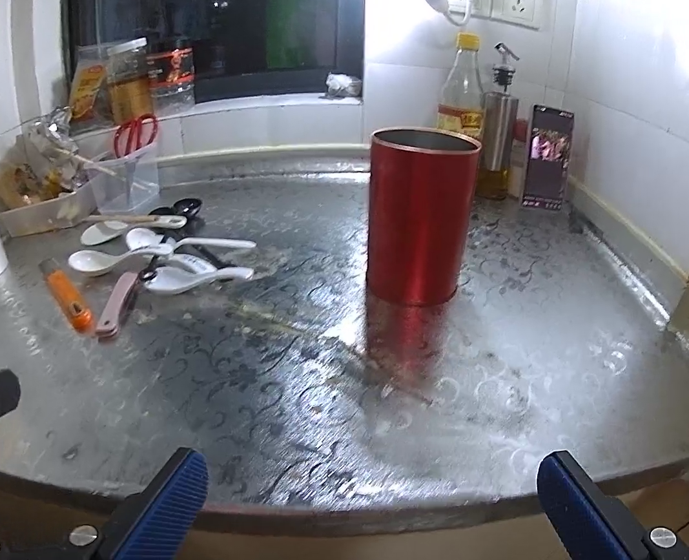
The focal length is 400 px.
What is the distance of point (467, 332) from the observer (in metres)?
0.321

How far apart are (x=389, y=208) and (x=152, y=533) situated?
285 millimetres

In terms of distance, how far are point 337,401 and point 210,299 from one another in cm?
17.1

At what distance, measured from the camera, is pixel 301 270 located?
40.3cm

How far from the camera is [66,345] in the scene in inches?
12.07

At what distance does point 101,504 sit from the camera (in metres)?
0.194

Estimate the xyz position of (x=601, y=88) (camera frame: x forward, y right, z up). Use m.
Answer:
(0.455, 0.373, 0.305)

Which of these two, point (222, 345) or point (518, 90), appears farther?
point (518, 90)

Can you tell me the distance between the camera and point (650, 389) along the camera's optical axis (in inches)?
10.12

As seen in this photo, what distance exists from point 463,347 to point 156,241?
35.1 centimetres

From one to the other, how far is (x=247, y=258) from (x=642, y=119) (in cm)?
52.4

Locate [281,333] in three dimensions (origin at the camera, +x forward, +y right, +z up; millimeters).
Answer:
(320, -51, -43)

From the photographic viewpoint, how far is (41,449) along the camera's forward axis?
8.35 inches

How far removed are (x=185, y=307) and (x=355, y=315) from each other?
15.9 centimetres

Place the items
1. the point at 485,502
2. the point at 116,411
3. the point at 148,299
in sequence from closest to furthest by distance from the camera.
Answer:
the point at 485,502, the point at 116,411, the point at 148,299

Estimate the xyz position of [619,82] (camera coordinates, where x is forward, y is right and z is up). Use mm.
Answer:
(412, 375, 297)

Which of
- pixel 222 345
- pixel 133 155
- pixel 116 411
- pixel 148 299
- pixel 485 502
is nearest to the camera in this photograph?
pixel 485 502

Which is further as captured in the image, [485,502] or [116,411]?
[116,411]

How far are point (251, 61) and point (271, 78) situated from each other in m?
0.063

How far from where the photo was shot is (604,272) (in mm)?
417

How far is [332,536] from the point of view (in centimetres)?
20.2

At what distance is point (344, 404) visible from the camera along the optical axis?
259mm
